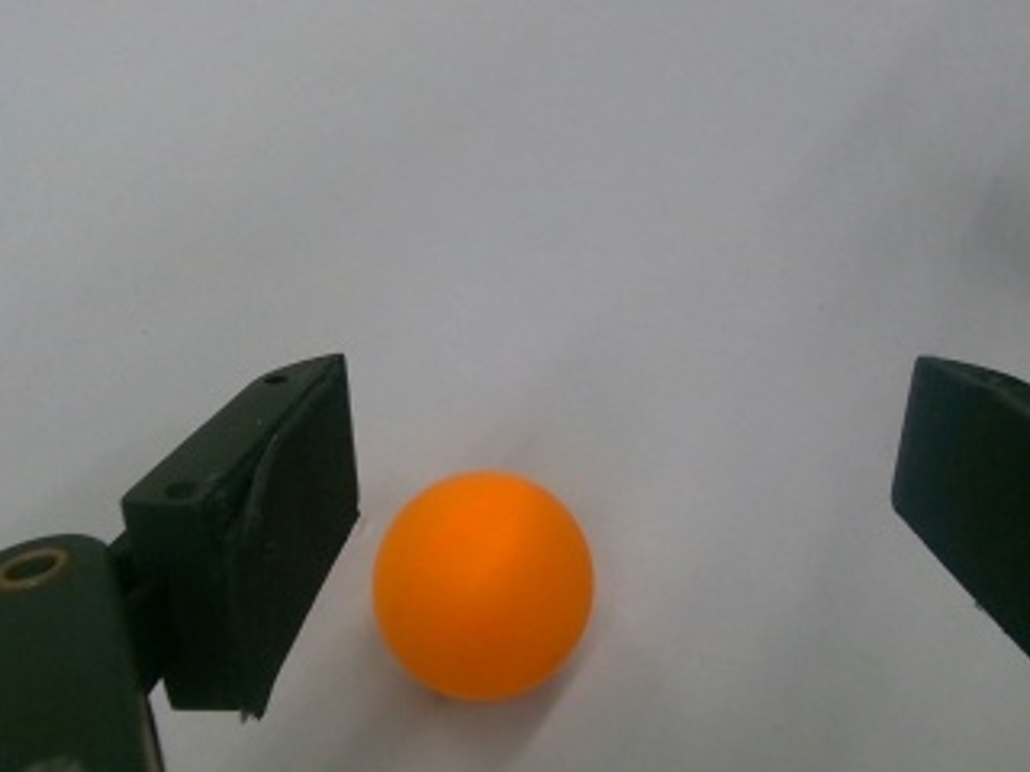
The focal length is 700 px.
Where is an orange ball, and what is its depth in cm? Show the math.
Pixel: (484, 554)
Edge pixels: (404, 665), (561, 508)
Apparent size = √((561 - 404)² + (665 - 508)²) = 222 px
Real size ≈ 3.8 cm
Depth = focal length × real size / apparent size = 700 × 3.8 / 222 = 12.0 cm
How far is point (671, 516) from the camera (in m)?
0.163
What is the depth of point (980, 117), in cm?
25.6
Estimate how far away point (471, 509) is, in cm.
11.9
